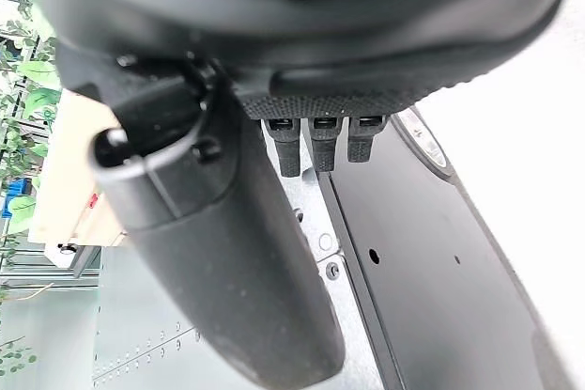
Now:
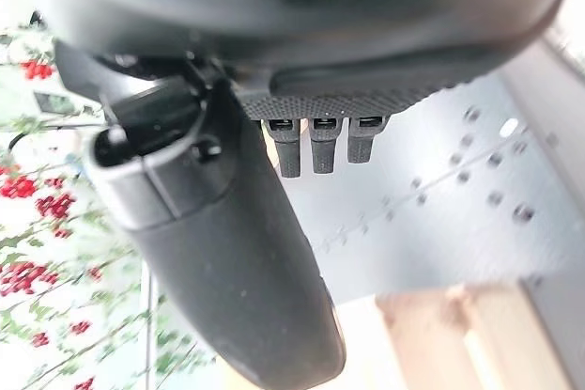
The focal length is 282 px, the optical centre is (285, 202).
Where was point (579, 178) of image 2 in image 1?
[404, 302]
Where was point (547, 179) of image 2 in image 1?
[358, 319]
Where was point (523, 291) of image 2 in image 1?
out of view
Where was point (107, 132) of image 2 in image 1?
on the gripper
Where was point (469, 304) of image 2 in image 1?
out of view
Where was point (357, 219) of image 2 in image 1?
hidden
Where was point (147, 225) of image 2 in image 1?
on the gripper
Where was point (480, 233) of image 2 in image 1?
hidden
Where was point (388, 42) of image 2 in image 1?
on the gripper
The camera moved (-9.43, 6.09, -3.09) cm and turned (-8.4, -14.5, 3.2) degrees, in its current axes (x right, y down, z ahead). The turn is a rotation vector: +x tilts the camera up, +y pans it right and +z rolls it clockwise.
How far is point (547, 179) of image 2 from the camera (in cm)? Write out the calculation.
Match in image 1: (358, 319)
Lens distortion: small
Corrected for the turn = (358, 319) rotated by (8.4, 14.5, -3.2) degrees = (441, 276)
Shift in x = 441 - 547 = -106 px
Pixels from centre = 441 - 285 = 156 px
Depth = (focal length * move right - pixels from centre * move ahead) / shift = (282 * (-9.43) - 156 * (-3.09)) / (-106) = (-2659.26 - (-482.04)) / (-106) = -2177.22 / (-106) = 20.5 cm
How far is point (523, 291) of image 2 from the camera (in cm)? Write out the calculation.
Match in image 1: out of view, so can't triangulate
Depth ≈ 20.4 cm
